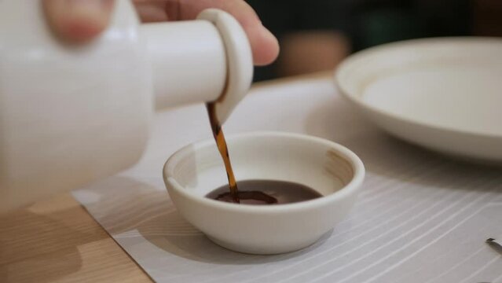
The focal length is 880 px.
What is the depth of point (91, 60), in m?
0.321
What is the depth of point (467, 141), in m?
0.427
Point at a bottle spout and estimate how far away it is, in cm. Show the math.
Position in the image: (199, 61)
Endpoints: (146, 47), (252, 75)
Span in the image = sqrt((252 - 146)^2 + (75 - 47)^2) = 110 px
Actual span: about 4.4 cm
Distance from the camera = focal length * actual span / span in the image = 880 * 4.4 / 110 = 35.2 cm
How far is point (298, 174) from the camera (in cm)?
43.0
